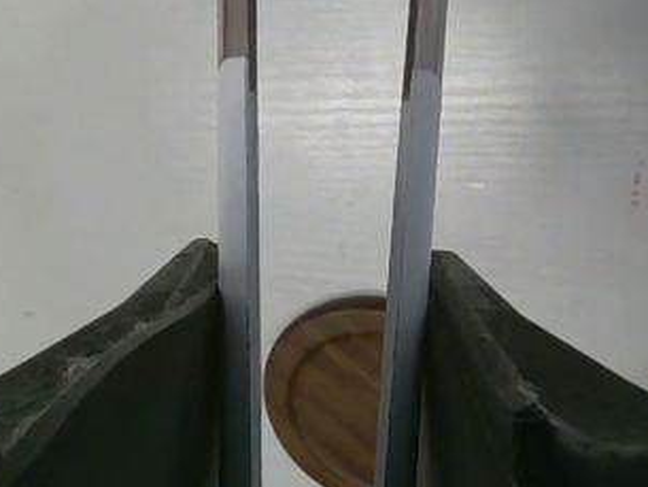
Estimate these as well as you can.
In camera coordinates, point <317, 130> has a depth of 0.258 meters.
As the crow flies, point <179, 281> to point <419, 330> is 0.036 meters.
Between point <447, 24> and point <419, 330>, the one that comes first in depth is point <419, 330>.
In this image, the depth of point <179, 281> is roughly 0.119 meters.
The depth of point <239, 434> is 0.123 meters.
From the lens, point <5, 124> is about 0.300 meters away.
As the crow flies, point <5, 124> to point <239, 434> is 0.217 meters.
